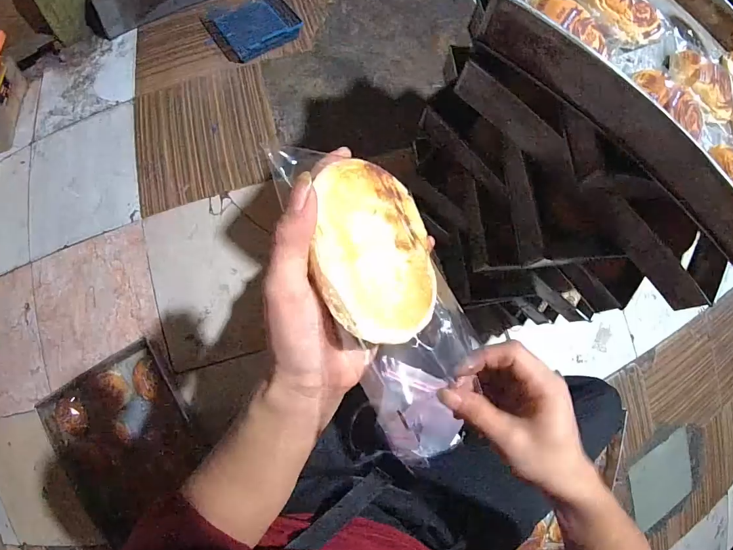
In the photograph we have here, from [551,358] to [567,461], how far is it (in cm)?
82.7

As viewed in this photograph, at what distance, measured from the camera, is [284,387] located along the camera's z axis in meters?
0.21

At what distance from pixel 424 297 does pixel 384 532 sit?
0.29 meters

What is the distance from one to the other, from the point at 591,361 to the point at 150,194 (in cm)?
123.6

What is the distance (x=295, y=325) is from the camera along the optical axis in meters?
0.20

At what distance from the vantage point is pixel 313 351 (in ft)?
0.68

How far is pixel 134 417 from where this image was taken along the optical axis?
30.13 inches

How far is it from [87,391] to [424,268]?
909 mm

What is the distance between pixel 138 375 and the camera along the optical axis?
791mm

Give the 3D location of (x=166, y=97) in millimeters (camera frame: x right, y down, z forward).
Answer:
(-573, -492, 957)

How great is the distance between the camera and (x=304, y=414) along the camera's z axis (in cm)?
22.8

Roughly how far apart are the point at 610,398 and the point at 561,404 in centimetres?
36.9

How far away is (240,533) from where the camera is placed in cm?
26.1

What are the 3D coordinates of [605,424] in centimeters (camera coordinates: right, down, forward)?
(33.7, 21.7, 47.1)

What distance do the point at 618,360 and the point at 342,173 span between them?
1.06 metres

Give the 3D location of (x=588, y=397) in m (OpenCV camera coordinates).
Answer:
(0.317, 0.180, 0.498)

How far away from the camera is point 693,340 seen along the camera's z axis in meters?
0.98

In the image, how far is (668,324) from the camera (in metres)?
1.00
